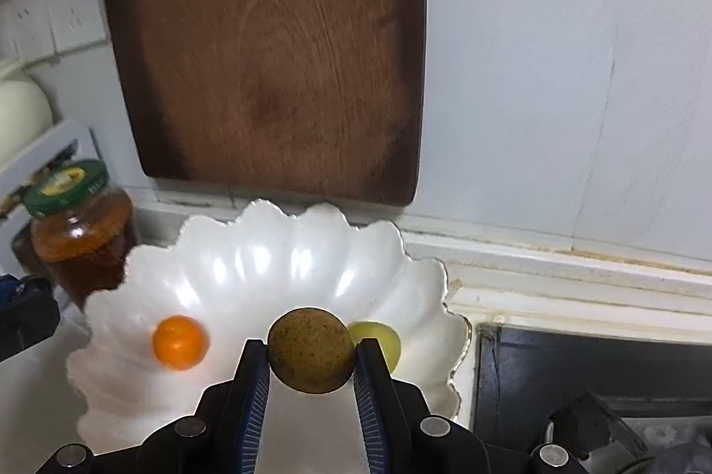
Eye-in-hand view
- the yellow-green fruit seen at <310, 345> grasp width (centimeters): 2.5
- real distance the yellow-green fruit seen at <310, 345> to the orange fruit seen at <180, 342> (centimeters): 21.2
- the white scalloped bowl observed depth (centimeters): 36.6
